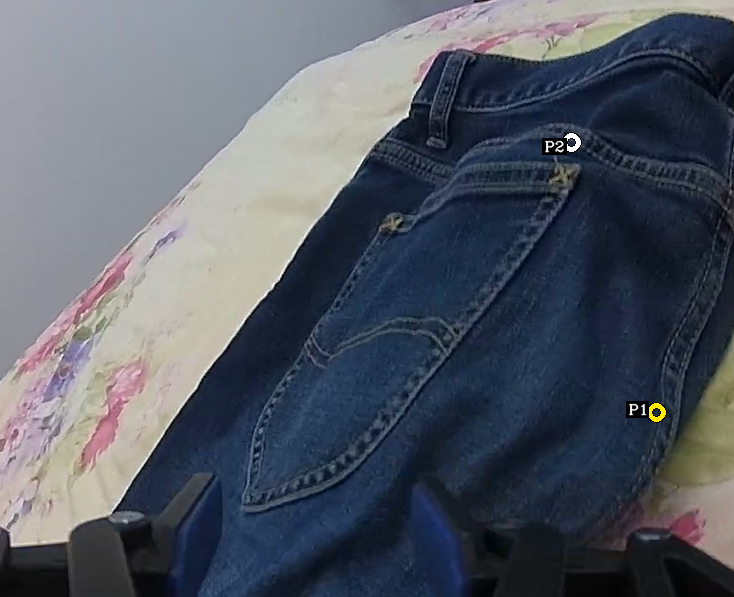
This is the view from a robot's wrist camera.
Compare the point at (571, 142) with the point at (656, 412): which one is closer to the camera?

the point at (656, 412)

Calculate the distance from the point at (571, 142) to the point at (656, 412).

around 11.3 centimeters

